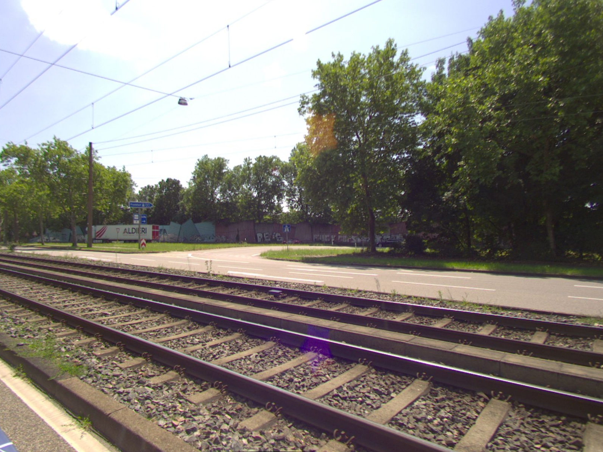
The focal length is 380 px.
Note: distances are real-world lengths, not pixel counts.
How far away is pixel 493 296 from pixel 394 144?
808 inches

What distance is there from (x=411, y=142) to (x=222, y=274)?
16.8m

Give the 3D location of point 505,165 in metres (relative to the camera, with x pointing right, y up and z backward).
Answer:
(12.55, 3.64, -24.29)

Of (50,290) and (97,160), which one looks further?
(97,160)

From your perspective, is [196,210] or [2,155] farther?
[196,210]

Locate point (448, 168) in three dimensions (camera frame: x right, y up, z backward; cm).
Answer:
(1049, 398, -2783)

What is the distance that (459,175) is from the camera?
2716 centimetres

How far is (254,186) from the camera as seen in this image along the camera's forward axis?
71.5 metres

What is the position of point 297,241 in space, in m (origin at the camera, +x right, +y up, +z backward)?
(-0.72, -2.65, -68.15)

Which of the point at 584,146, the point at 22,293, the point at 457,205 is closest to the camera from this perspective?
the point at 22,293

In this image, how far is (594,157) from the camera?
70.4 feet

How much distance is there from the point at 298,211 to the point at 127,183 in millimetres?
34678

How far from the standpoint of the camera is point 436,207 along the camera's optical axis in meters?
26.7

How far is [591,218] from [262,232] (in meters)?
58.6

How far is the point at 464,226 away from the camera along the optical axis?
29302mm

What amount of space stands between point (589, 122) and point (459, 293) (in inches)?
608

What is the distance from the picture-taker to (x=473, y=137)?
19427mm

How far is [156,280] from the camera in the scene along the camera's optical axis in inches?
459

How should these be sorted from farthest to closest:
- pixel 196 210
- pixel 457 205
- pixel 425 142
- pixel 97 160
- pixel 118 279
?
pixel 196 210, pixel 97 160, pixel 425 142, pixel 457 205, pixel 118 279

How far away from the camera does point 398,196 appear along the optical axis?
1063 inches

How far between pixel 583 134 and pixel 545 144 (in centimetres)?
381

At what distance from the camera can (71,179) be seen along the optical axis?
47165mm

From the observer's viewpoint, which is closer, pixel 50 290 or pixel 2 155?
pixel 50 290
